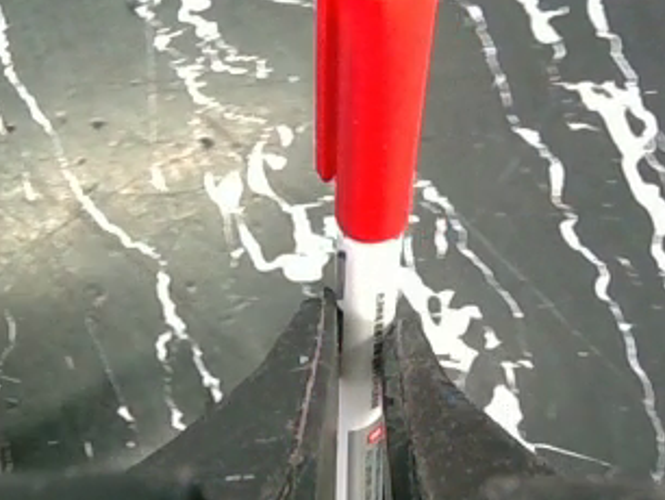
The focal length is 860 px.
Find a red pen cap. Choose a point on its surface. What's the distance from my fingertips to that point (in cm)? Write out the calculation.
Where the fingertips would meet: pixel (361, 327), depth ≈ 14.9 cm
Red pen cap: pixel (379, 1), depth ≈ 9.9 cm
Forward = object depth − fingertip depth = 9.9 − 14.9 = -5.0 cm
Right of the fingertips ≈ 0.3 cm
Down from the fingertips ≈ -4.4 cm
Distance = √(forward² + right² + down²) = √((-5.0)² + 0.3² + (-4.4)²) = 6.7 cm
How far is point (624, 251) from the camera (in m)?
0.299
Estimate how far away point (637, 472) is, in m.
0.292
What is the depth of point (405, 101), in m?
0.109
